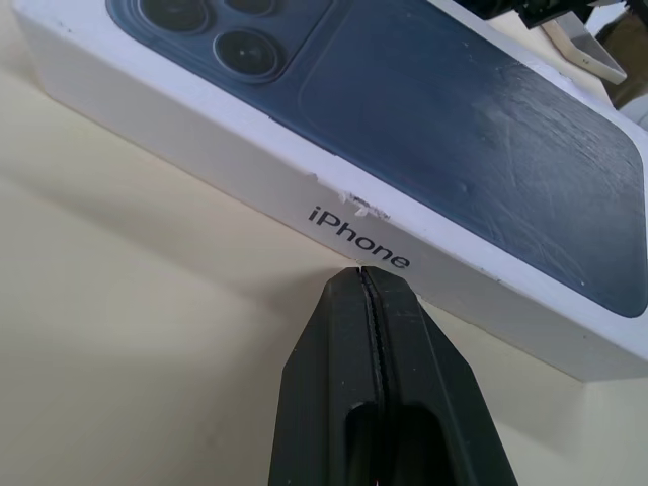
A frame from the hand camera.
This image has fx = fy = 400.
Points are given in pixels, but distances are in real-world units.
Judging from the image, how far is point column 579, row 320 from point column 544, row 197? I'd say 33 mm.
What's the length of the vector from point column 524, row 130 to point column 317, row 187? approx 72 mm
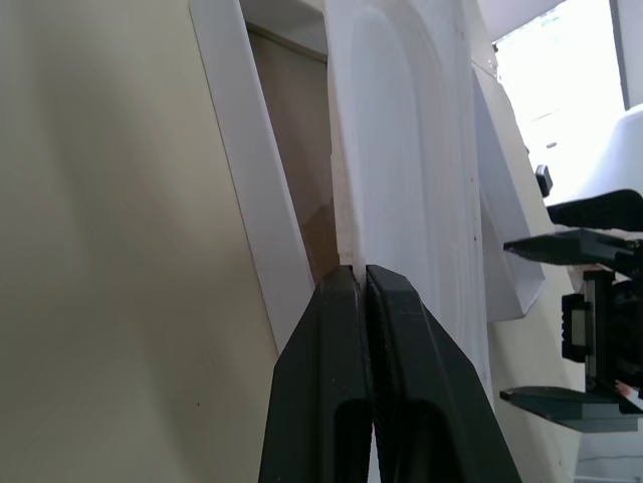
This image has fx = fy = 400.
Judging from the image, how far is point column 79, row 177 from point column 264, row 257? I'd say 60 mm.
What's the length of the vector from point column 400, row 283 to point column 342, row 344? approx 22 mm
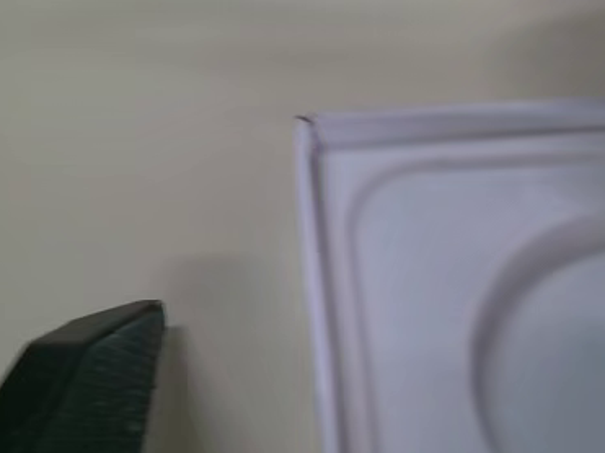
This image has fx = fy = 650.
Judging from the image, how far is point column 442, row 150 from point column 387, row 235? I'd say 19 mm.
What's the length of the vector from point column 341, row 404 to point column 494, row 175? approx 47 mm
